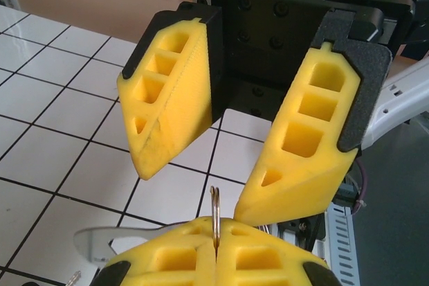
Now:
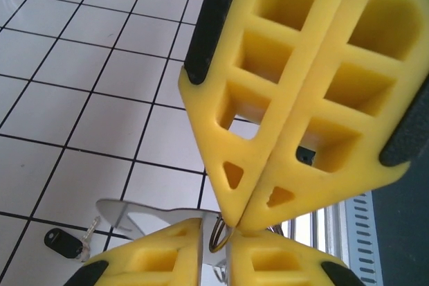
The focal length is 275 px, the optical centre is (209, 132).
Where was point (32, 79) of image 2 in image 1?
[33, 124]
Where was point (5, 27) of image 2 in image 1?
[17, 72]
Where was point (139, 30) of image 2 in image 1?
hidden
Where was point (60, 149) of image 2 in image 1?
[50, 195]
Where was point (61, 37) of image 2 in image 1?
[68, 87]
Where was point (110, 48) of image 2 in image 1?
[113, 101]
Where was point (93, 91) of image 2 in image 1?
[92, 140]
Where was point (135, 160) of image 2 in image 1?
[124, 213]
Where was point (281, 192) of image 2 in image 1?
moved
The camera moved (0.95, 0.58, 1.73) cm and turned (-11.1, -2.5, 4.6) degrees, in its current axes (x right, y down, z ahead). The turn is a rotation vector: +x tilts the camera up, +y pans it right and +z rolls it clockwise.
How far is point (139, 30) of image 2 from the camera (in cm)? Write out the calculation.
Match in image 1: hidden, so can't triangulate
Depth ~ 51.1 cm
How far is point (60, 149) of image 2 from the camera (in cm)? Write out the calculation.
Match in image 1: (50, 195)
Lens distortion: small
Without the rotation = (50, 195) rotated by (11.1, 2.5, -4.6) degrees = (73, 151)
Disparity in x = 73 - 60 = 13 px
Pixels from centre = 73 - 209 = -136 px
Depth = (focal length * move right - pixels from centre * move ahead) / disparity = (275 * 0.95 - (-136) * 1.73) / 13 = (261.25 - (-235.28)) / 13 = 496.53 / 13 = 38.2 cm
